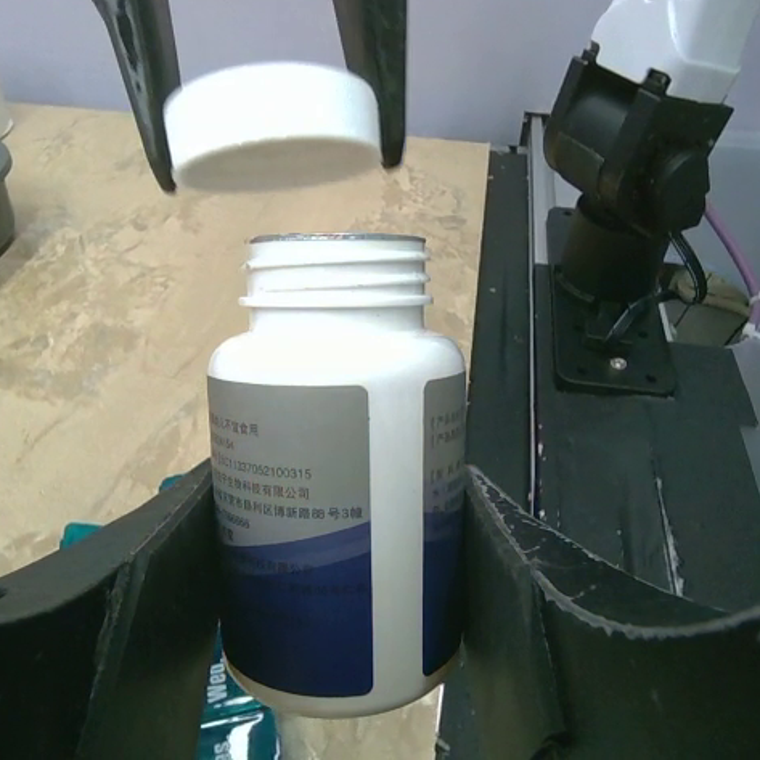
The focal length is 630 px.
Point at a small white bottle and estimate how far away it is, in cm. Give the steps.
Pixel: (338, 399)
Edges: (336, 235), (336, 717)
Size in pixels = 717 - 235 = 482 px
Physical size: about 8.4 cm
Depth = focal length * physical size / size in pixels = 630 * 8.4 / 482 = 11.0 cm
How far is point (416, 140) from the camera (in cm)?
61.6
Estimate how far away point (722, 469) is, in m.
0.328
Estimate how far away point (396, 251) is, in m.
0.108
